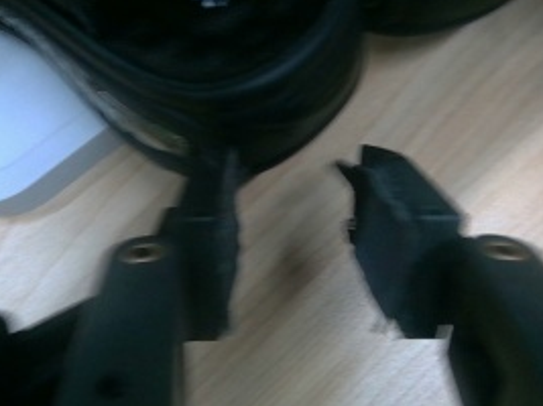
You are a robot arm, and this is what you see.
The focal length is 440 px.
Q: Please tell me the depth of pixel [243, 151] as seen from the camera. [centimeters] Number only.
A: 9.8
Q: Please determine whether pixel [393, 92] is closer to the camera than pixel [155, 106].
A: no
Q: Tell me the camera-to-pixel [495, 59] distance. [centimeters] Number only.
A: 15.2
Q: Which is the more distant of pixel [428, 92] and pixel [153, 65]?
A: pixel [428, 92]
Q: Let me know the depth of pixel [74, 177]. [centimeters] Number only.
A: 13.2
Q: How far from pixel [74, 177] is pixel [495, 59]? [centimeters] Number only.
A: 14.4
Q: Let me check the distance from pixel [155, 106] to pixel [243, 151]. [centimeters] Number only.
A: 2.2
